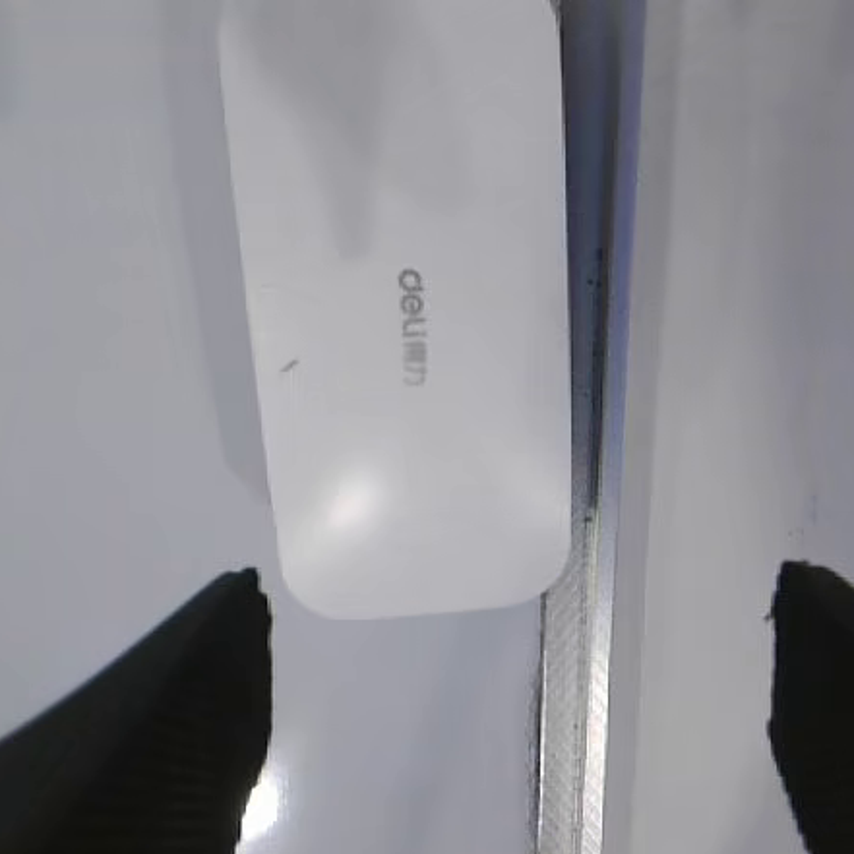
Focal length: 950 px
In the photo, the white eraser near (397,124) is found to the left of the gripper.
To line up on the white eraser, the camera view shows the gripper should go up.
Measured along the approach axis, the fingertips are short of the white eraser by 7 cm.
